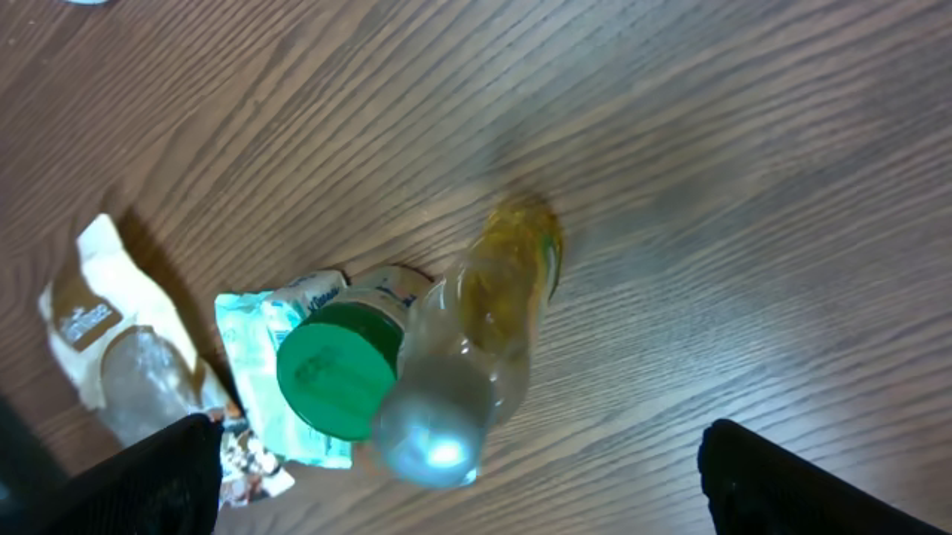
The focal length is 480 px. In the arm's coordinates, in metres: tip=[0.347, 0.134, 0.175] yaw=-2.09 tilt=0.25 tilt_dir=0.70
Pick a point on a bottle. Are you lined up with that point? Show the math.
Bottle: at (461, 387)
Spot straight below the gripper: (535, 267)
Gap right in the image ~ -0.011 m
Gap up in the image ~ -0.010 m
Image right, in the arm's axes = (cos(yaw), sin(yaw)) = (cos(-2.09), sin(-2.09)) = (-0.496, -0.868)
Image up, in the arm's axes = (-sin(yaw), cos(yaw)) = (0.868, -0.496)
Move = gap right * image right + gap up * image up = -0.011 * (-0.496, -0.868) + (-0.010) * (0.868, -0.496) = (-0.003, 0.015) m
Target = tip + move = (0.347, 0.134) + (-0.003, 0.015) = (0.344, 0.149) m
Length of the move = sqrt((-0.003)**2 + 0.015**2) = 0.015 m
Lined up (within 0.02 m)? 0.015 < 0.02, so yes
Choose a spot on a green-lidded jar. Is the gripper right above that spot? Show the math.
Green-lidded jar: at (338, 349)
Spot straight below the gripper: (535, 267)
Gap right in the image ~ -0.090 m
Gap up in the image ~ -0.048 m
Image right, in the arm's axes = (cos(yaw), sin(yaw)) = (cos(-2.09), sin(-2.09)) = (-0.496, -0.868)
Image up, in the arm's axes = (-sin(yaw), cos(yaw)) = (0.868, -0.496)
Move = gap right * image right + gap up * image up = -0.090 * (-0.496, -0.868) + (-0.048) * (0.868, -0.496) = (0.003, 0.102) m
Target = tip + move = (0.347, 0.134) + (0.003, 0.102) = (0.350, 0.236) m
Length of the move = sqrt(0.003**2 + 0.102**2) = 0.102 m
Lined up (within 0.02 m)? 0.102 >= 0.02, so no
